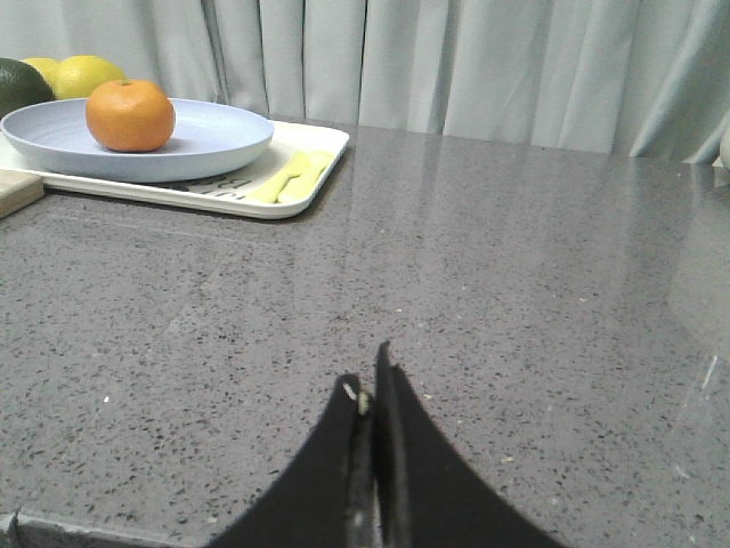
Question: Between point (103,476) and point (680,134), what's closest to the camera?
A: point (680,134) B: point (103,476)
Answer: B

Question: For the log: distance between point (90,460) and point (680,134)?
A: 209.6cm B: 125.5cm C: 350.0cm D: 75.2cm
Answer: D

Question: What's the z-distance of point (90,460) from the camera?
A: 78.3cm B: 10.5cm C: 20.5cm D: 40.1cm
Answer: C

